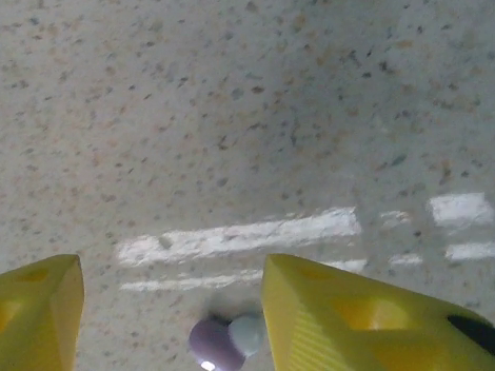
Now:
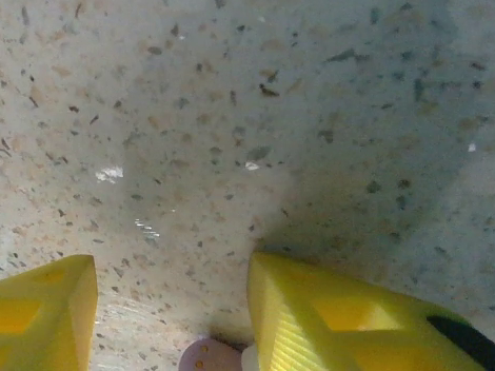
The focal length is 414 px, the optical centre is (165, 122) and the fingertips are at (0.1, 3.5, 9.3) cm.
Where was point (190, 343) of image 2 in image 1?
[196, 326]
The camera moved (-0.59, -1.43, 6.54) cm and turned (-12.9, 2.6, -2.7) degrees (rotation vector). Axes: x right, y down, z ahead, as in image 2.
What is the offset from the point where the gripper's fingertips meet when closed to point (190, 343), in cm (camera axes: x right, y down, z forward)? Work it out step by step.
Same point in image 1: (196, 326)
Lens distortion: small
With the camera's turn undone = (196, 326) rotated by (12.9, -2.6, 2.7) degrees = (169, 221)
Disparity in y = 221 - 343 = -122 px
Pixels from centre = 221 - 122 = 99 px
Depth = (focal length · move down - pixels from centre · move ahead) / disparity = (414 · (-1.43) - 99 · 6.54) / (-122) = (-592.02 - 647.46) / (-122) = -1239.48 / (-122) = 10.2 cm
Right of the camera = (x - centre x) · depth / focal length = (190 - 165) · 10.2 / 414 = 0.6 cm
Down from the camera = (y - centre y) · depth / focal length = (343 - 122) · 10.2 / 414 = 5.4 cm
Offset = (right, down, depth) - fingertips = (0.6, 5.4, 10.2) - (0.1, 3.5, 9.3) = (0.5, 1.9, 0.9) cm
Is that point where the fingertips would close? no
